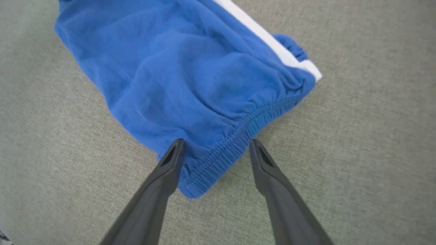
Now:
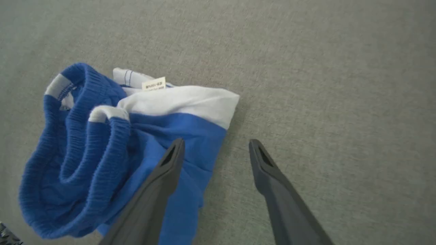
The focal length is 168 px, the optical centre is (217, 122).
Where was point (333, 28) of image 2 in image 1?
[352, 28]
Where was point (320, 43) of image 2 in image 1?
[336, 47]
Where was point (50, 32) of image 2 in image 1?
[32, 28]
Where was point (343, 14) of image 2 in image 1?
[365, 11]
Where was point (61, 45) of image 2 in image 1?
[43, 43]
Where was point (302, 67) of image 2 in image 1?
hidden
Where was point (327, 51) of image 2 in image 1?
[344, 59]
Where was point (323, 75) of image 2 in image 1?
[337, 89]
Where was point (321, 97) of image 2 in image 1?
[333, 116]
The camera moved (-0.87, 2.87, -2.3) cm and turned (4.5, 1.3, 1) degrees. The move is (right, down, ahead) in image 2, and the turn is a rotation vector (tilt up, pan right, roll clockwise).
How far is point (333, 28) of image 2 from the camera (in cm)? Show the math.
In image 1: (352, 28)
Lens distortion: too large to triangulate
Depth by eye ~ 18.7 cm
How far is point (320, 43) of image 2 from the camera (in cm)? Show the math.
In image 1: (336, 47)
Lens distortion: small
With the camera's turn undone = (336, 47) rotated by (-4.5, -1.3, -1) degrees = (326, 61)
Shift in y = 61 - 43 = 18 px
Pixels from centre = 61 - 122 = -61 px
Depth = (focal length * move down - pixels from centre * move ahead) / shift = (168 * 2.87 - (-61) * (-2.3)) / 18 = (482.16 - 140.3) / 18 = 341.86 / 18 = 19.0 cm
